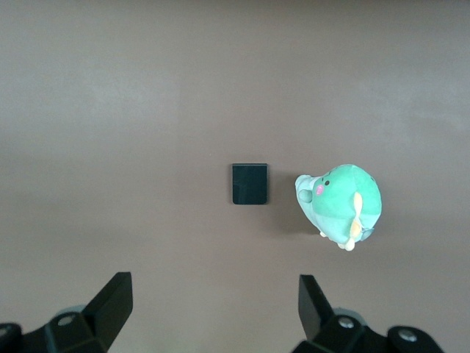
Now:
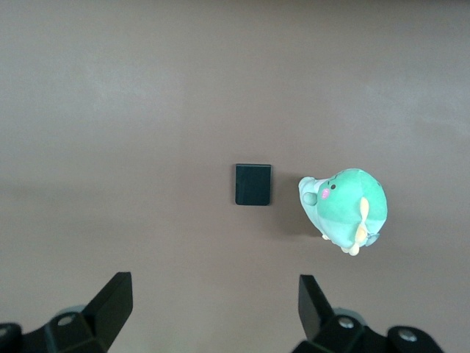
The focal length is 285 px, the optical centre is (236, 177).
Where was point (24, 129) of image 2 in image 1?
[24, 135]
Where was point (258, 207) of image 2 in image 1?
[256, 206]
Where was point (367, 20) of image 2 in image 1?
[358, 18]
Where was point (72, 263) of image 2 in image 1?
[73, 266]
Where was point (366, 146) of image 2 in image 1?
[361, 143]
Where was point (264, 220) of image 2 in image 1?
[261, 220]
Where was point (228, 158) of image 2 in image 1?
[225, 158]
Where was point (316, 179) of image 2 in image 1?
[312, 177]
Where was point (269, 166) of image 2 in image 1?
[266, 165]
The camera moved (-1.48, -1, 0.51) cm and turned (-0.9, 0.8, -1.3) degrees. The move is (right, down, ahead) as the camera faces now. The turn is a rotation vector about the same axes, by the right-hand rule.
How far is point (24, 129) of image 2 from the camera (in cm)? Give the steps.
Same point in image 1: (24, 135)
Lens distortion: small
Without the rotation = (24, 135) rotated by (0.9, -0.8, 1.3) degrees = (18, 125)
Disparity in x = 18 - 24 = -6 px, too small to triangulate
Depth ≈ 58.6 cm
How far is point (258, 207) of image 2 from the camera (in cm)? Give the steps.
Same point in image 1: (256, 206)
Lens distortion: small
Without the rotation = (256, 206) rotated by (0.9, -0.8, 1.3) degrees = (251, 202)
Disparity in x = 251 - 258 = -7 px, too small to triangulate
Depth ≈ 59.9 cm
